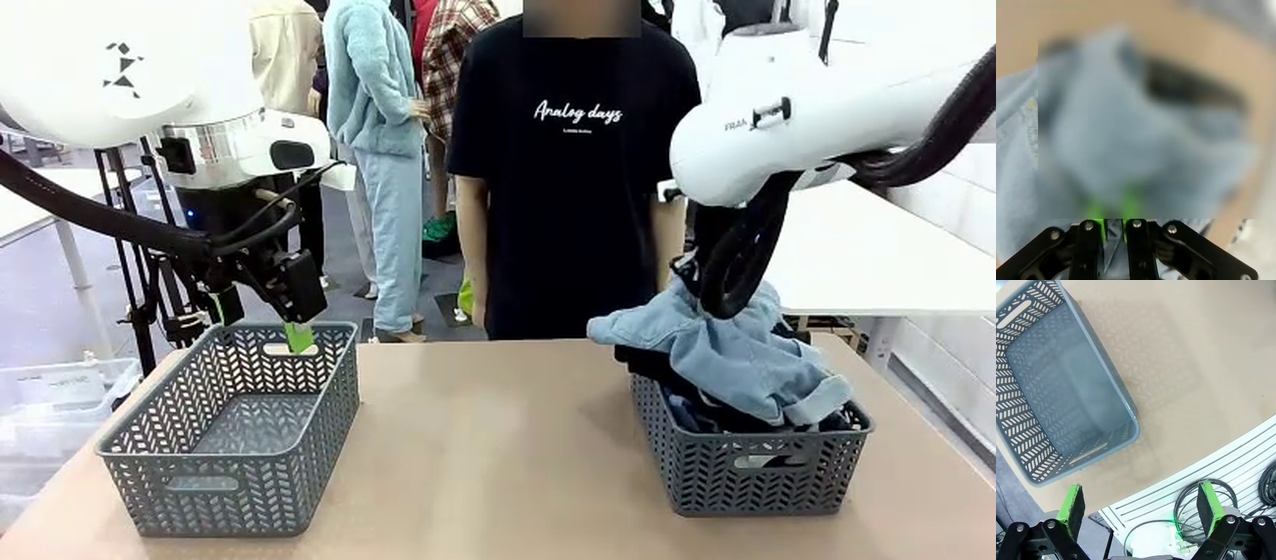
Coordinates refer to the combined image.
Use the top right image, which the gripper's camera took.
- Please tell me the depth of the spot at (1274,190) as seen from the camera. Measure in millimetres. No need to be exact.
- 429 mm
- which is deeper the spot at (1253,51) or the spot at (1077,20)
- the spot at (1253,51)
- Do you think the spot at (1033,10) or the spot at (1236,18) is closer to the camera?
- the spot at (1033,10)
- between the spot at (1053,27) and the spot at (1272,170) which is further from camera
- the spot at (1272,170)
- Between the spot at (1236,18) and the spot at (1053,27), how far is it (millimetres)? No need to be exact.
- 316 mm
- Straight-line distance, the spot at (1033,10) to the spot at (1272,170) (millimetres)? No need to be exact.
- 561 mm
